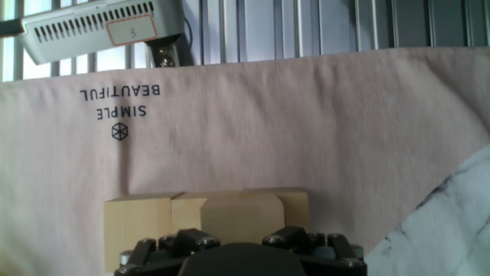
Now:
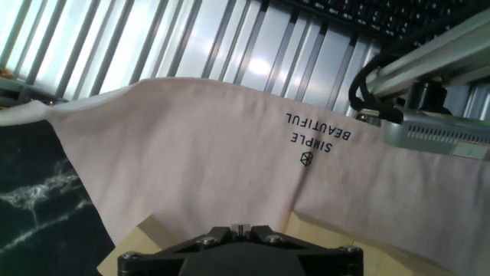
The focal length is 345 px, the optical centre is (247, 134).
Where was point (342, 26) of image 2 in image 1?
out of view
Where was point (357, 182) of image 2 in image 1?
[187, 136]
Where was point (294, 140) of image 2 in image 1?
[100, 117]
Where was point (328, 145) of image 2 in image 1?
[140, 108]
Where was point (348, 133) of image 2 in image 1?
[157, 86]
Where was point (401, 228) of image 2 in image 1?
[253, 166]
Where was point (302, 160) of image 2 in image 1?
[114, 135]
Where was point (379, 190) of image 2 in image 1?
[214, 134]
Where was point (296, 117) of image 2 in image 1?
[93, 91]
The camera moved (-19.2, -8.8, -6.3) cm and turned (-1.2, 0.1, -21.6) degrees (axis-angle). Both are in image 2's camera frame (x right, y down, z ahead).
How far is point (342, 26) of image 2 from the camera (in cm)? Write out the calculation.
In image 1: out of view, so can't triangulate
Depth by eye ≈ 42.3 cm
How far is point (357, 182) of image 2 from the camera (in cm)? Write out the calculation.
In image 1: (187, 136)
Lens distortion: small
With the camera's turn undone = (187, 136) rotated by (1.2, -0.1, 21.6) degrees = (191, 107)
Disparity in x = 191 − 357 = -166 px
Pixels from centre = 191 − 247 = -56 px
Depth = (focal length × move right − pixels from centre × move ahead) ÷ disparity = (345 × (-19.2) − (-56) × (-6.3)) ÷ (-166) = (-6624 − 352.8) ÷ (-166) = -6976.8 ÷ (-166) = 42.0 cm
